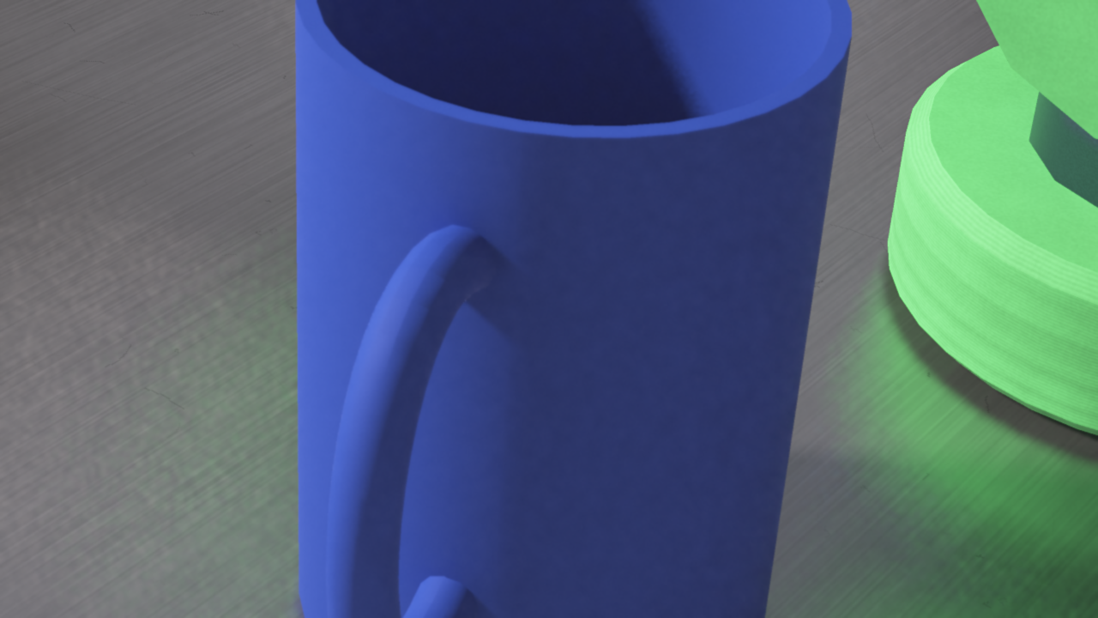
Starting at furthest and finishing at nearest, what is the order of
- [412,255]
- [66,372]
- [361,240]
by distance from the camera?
[66,372] > [361,240] > [412,255]

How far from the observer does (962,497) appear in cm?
42.2

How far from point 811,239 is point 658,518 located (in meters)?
0.05

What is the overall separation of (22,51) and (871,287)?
0.686 ft

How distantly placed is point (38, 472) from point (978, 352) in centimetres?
18.0

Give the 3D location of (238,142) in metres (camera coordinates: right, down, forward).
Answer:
(-0.069, -0.037, 0.512)

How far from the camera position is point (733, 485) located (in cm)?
34.8

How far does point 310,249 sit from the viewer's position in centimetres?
33.9

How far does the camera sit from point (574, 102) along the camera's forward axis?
0.39 meters

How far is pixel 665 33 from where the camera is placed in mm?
374

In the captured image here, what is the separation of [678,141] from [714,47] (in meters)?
0.07

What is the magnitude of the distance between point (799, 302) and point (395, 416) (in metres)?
0.08

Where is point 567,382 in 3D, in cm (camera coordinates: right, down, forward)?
(0.3, 1.0, 32.3)

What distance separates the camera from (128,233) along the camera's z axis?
479 millimetres

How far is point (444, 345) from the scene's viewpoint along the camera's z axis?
0.32 metres

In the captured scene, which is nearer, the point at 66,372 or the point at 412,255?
the point at 412,255

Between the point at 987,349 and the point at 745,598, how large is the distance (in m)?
0.10

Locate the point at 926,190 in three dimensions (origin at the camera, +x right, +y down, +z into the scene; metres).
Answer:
(0.074, -0.023, 0.451)

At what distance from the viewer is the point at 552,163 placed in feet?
0.99

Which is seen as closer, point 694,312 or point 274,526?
point 694,312

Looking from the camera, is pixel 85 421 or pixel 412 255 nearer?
pixel 412 255

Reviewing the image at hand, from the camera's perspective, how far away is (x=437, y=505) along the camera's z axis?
1.116 feet

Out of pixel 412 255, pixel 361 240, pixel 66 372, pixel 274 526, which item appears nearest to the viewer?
pixel 412 255
